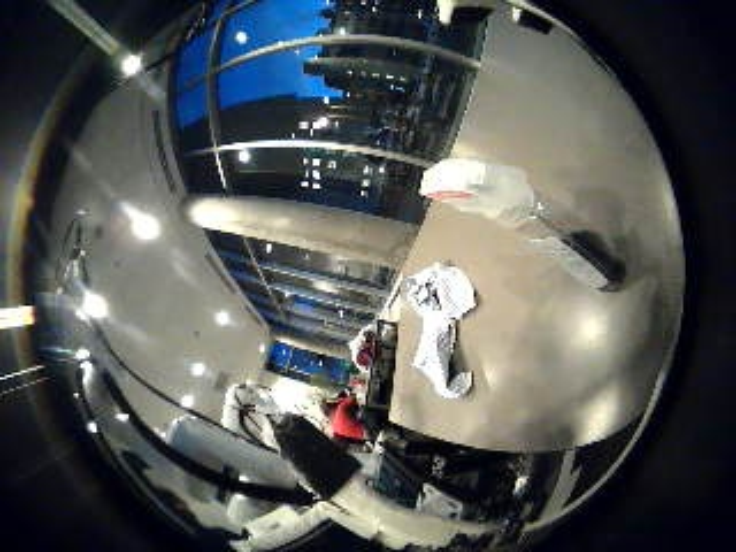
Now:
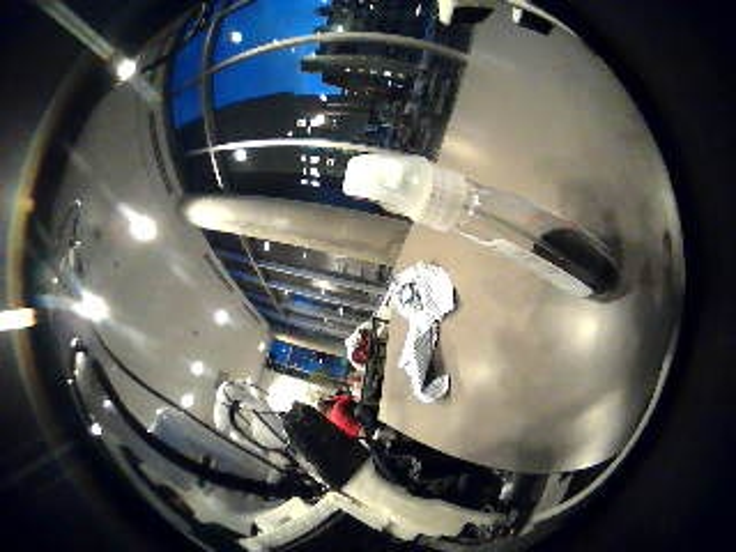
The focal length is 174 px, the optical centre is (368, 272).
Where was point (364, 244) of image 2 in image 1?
[366, 247]
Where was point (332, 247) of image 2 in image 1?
[334, 249]
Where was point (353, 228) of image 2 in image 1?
[354, 231]
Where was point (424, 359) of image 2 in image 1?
[446, 357]
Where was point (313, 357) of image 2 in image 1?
[314, 360]
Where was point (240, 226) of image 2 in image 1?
[243, 227]
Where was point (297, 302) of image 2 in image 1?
[299, 304]
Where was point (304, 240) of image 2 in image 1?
[307, 242]
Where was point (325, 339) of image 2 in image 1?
[326, 341]
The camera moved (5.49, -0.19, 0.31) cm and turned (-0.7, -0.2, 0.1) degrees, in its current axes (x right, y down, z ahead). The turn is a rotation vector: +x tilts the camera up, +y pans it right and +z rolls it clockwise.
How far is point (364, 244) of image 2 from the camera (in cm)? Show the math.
Match in image 1: (366, 247)
Lens distortion: small
With the camera's turn undone = (366, 247) rotated by (0.7, 0.2, -0.1) degrees = (367, 245)
Disparity in x = 367 − 364 = 3 px, too small to triangulate
Depth by eye ≈ 203.0 cm
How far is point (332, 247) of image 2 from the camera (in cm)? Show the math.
Match in image 1: (334, 249)
Lens distortion: small
With the camera's turn undone = (334, 249) rotated by (0.7, 0.2, -0.1) degrees = (335, 247)
Disparity in x = 335 − 332 = 3 px, too small to triangulate
Depth by eye ≈ 210.2 cm
